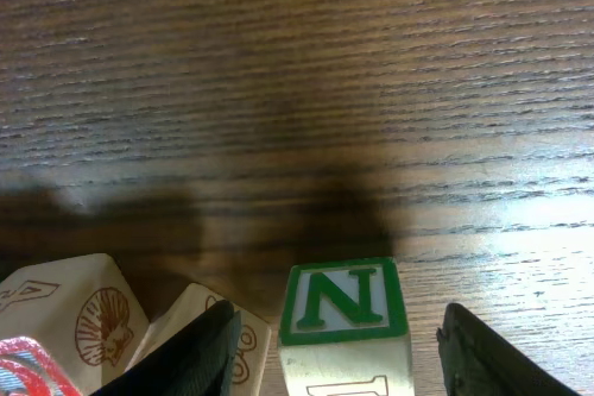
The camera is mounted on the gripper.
In this photo, the way the brown drawing seen at (105, 334) must go, left or right, to reach the light-wood block seen at (345, 331) is right.
Which way the green-edged block seen at (345, 302) moves to reach the brown drawing seen at (105, 334), left or right in the image: left.
